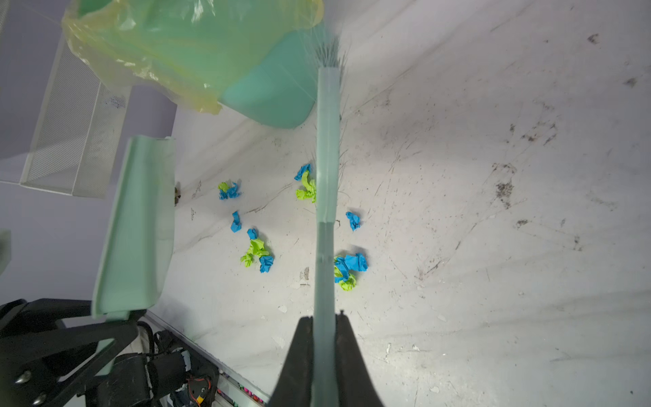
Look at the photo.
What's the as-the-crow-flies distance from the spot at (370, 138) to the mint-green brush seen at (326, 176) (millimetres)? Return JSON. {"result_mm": 268}
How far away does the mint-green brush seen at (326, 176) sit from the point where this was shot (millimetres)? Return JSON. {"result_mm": 97}
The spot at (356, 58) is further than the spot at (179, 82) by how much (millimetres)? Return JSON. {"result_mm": 103}
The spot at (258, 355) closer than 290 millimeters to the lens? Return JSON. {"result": false}
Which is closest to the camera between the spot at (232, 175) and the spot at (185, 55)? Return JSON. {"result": "spot at (185, 55)"}
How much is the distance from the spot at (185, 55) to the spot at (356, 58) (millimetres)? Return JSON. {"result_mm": 257}
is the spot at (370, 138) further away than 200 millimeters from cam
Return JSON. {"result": true}
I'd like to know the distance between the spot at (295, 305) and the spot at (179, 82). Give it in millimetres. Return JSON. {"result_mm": 330}
